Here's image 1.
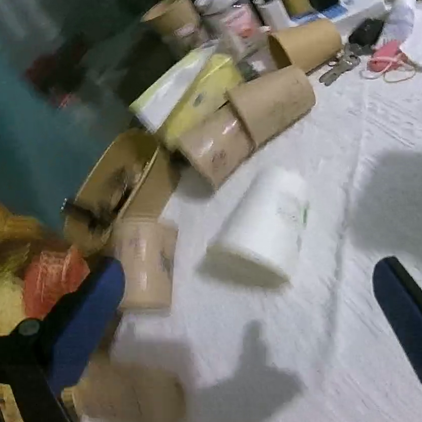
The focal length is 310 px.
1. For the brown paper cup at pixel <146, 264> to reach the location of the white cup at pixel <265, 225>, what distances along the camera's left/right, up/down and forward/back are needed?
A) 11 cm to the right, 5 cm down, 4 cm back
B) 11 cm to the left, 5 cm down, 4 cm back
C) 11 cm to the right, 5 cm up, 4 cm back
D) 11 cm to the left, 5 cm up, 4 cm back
C
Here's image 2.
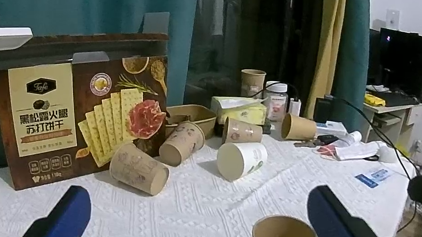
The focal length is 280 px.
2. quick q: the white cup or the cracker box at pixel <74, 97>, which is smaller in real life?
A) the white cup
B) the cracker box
A
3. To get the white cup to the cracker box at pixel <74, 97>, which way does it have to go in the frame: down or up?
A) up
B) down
A
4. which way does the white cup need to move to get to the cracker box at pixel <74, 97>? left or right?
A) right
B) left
B
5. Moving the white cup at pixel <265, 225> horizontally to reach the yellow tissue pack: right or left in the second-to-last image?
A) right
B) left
B
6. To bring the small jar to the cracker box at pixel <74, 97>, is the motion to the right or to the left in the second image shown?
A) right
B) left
B
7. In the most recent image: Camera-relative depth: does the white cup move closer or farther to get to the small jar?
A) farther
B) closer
A
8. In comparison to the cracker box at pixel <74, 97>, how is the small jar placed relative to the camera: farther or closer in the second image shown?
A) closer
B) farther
B
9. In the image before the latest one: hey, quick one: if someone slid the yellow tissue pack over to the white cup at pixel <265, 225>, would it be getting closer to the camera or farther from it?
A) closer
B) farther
A
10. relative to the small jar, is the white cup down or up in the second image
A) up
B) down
B
